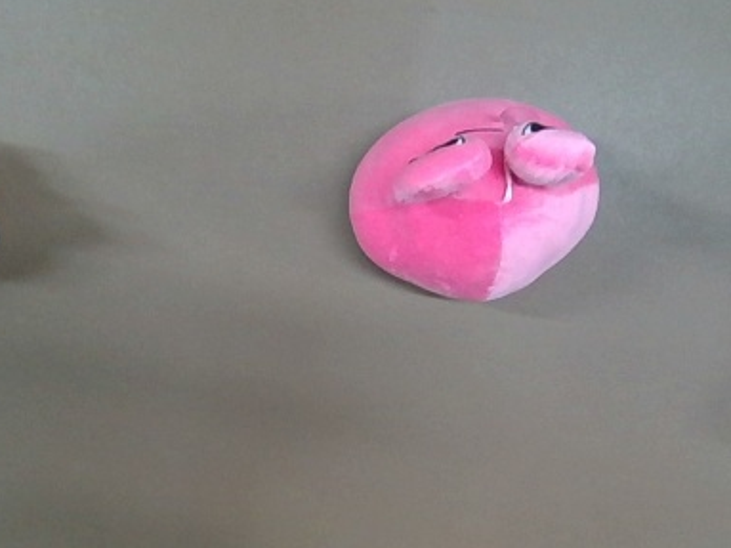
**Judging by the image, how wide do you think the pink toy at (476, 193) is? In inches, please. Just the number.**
7.3

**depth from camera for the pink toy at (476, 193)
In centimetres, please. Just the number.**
49.1

